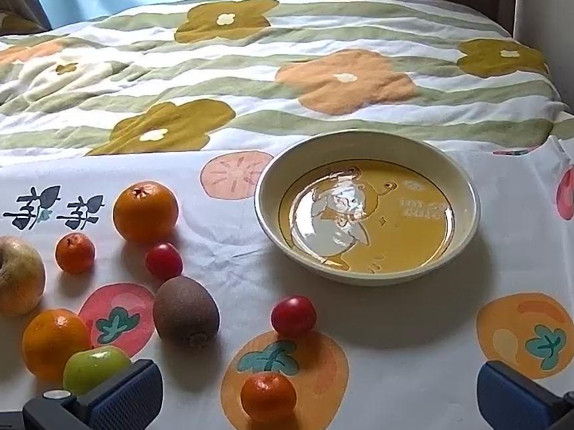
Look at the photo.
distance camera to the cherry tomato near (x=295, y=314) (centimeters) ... 36.2
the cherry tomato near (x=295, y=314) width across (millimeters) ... 34
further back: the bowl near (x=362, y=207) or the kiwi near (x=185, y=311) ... bowl
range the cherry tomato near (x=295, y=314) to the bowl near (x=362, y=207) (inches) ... 5.7
